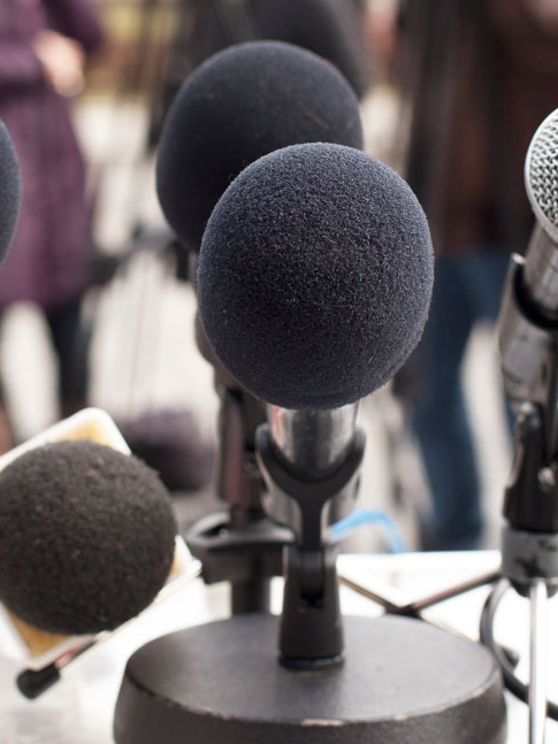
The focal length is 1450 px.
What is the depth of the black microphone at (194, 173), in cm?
60.3
